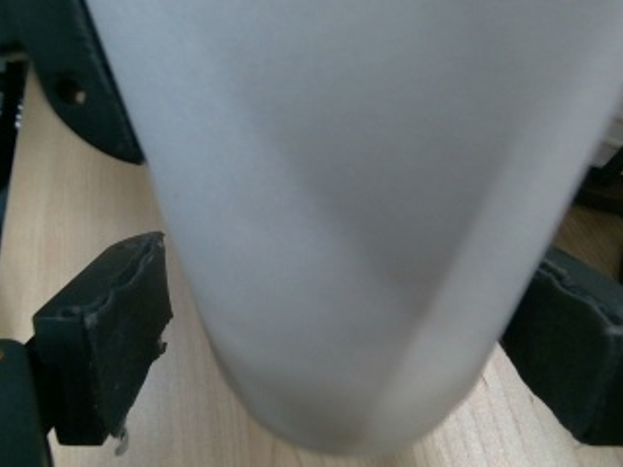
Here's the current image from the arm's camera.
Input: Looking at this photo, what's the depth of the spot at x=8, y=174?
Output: Roughly 25.7 centimeters from the viewpoint.
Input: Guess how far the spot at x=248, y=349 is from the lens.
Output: 8.1 centimeters from the camera.
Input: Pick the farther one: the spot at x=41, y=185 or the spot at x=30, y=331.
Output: It's the spot at x=41, y=185.
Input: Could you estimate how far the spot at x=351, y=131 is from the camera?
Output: About 5.1 centimeters.
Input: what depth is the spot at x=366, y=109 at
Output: I'd say 5.0 centimeters.
